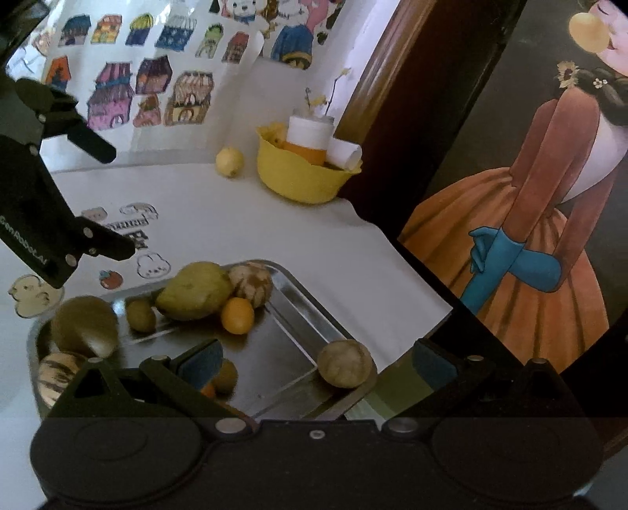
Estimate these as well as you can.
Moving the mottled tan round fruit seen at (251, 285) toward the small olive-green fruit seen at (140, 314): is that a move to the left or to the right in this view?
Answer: left
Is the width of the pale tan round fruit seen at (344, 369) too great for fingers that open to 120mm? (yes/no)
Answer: No.
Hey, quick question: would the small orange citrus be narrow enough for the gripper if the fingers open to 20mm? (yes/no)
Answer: No.
